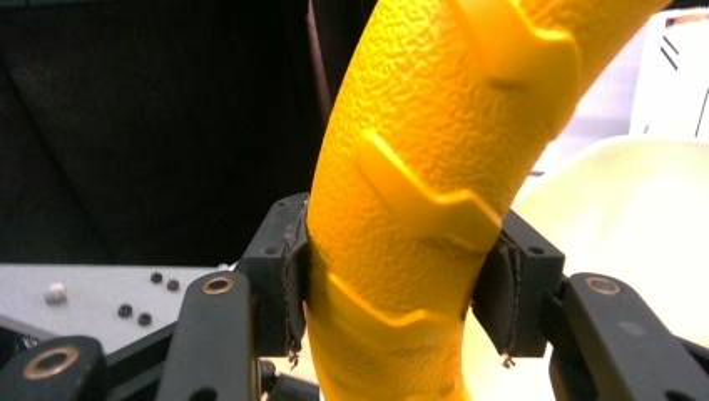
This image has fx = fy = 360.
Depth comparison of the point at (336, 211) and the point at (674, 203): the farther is the point at (674, 203).
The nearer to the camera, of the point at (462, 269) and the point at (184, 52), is the point at (462, 269).
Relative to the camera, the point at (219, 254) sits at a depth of 1.238 metres.
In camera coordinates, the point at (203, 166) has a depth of 1.128 metres.
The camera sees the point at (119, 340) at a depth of 0.128 metres.
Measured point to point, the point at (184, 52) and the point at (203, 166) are 0.329 metres apart.
